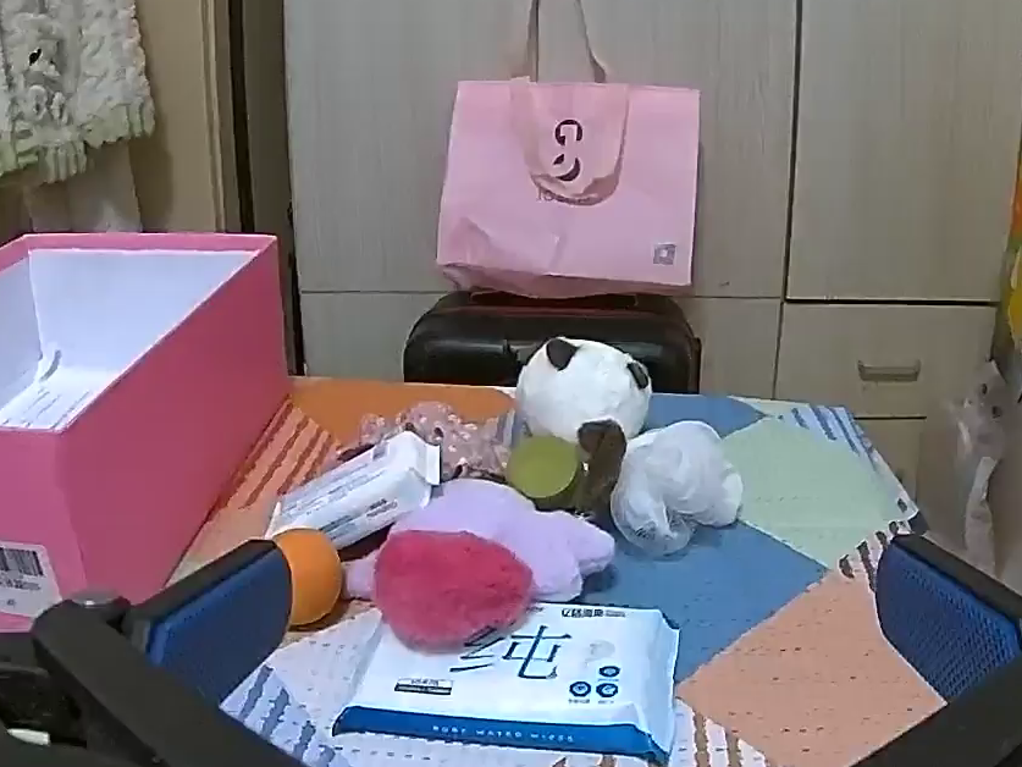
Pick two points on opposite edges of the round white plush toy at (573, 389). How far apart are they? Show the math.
True size ≈ 7.2 cm
Endpoints: (518, 383), (649, 399)
Size in pixels = √((649 − 518)² + (399 − 383)²) = 132 px
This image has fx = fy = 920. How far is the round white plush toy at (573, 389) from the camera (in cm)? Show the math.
Depth = focal length × true size ÷ size in pixels = 920 × 7.2 ÷ 132 = 50.2 cm
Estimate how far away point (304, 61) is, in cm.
116.1
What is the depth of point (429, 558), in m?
0.350
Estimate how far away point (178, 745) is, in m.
0.062
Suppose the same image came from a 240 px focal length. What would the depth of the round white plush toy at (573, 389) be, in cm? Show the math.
Depth = focal length × true size ÷ size in pixels = 240 × 7.2 ÷ 132 = 13.1 cm
